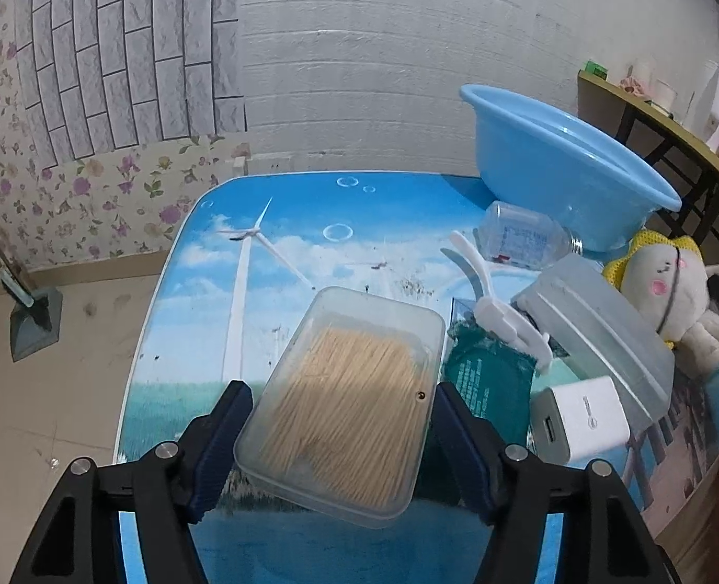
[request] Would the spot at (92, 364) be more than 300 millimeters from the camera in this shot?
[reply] Yep
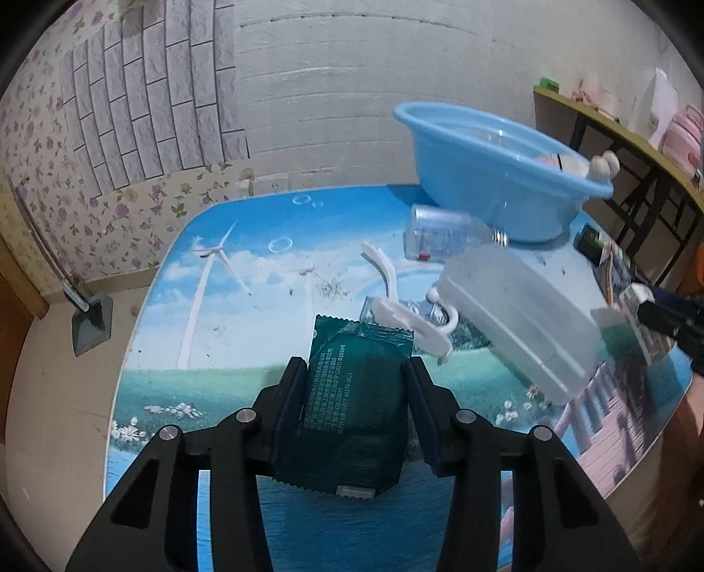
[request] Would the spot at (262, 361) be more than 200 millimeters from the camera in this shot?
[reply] Nope
